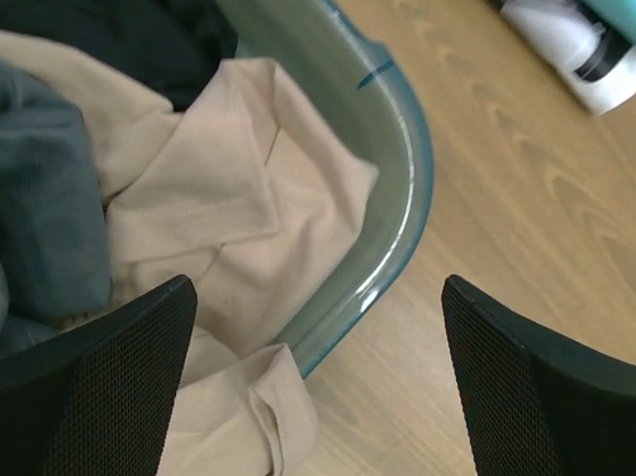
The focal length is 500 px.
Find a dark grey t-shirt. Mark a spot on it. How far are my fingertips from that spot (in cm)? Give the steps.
Where the fingertips would meet: at (315, 289), depth: about 14.9 cm
Dark grey t-shirt: at (4, 194), depth: about 19.4 cm
Ahead = object depth - fingertip depth = 19.4 - 14.9 = 4.5 cm
Right of the fingertips: about -12.5 cm
Down from the fingertips: about -3.1 cm
Total distance = sqrt(ahead^2 + right^2 + down^2) = sqrt(4.5^2 + (-12.5)^2 + (-3.1)^2) = 13.6 cm
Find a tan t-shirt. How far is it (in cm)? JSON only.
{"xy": [219, 194], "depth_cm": 23.0}
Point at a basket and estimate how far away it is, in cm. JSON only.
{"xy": [403, 170], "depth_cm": 23.6}
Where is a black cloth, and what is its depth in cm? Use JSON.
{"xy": [105, 24], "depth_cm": 22.6}
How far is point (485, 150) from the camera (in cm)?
33.2
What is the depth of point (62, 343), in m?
0.094
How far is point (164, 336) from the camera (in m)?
0.124
